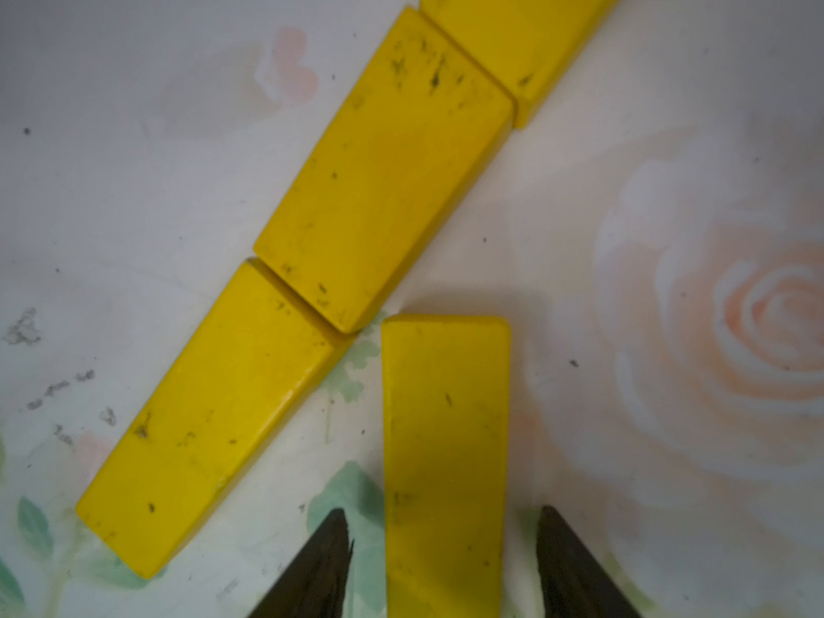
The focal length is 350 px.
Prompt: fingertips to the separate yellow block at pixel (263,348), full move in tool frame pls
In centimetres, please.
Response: Left: 4.5 centimeters, up: 4.4 centimeters and forward: 1.1 centimeters.

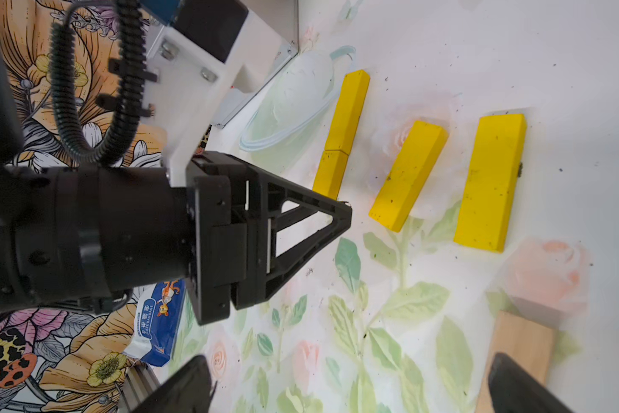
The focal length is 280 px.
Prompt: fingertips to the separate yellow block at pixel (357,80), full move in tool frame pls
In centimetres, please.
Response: Right: 0.7 centimeters, up: 5.8 centimeters and forward: 29.0 centimeters.

